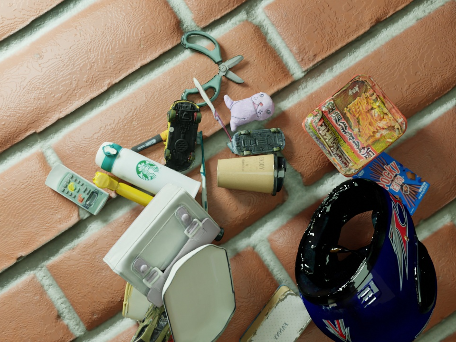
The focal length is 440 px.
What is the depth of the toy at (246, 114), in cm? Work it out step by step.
Edge pixels: (225, 105), (274, 105)
True size across the view ≈ 10.7 cm
Apparent size = 274 − 225 = 49 px
Depth = focal length × true size ÷ apparent size = 440 × 10.7 ÷ 49 = 96.1 cm
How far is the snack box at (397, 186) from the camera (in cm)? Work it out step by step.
Edge pixels: (368, 164), (422, 199)
True size across the view ≈ 14.4 cm
Apparent size = √((422 − 368)² + (199 − 164)²) = 64 px
Depth = focal length × true size ÷ apparent size = 440 × 14.4 ÷ 64 = 99.0 cm
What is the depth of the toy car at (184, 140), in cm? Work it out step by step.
Edge pixels: (185, 100), (179, 171)
True size across the view ≈ 15.5 cm
Apparent size = √((185 − 179)² + (171 − 100)²) = 71 px
Depth = focal length × true size ÷ apparent size = 440 × 15.5 ÷ 71 = 96.1 cm
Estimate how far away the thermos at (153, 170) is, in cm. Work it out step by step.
Edge pixels: (97, 150), (195, 197)
True size across the view ≈ 23.1 cm
Apparent size = √((195 − 97)² + (197 − 150)²) = 109 px
Depth = focal length × true size ÷ apparent size = 440 × 23.1 ÷ 109 = 93.2 cm
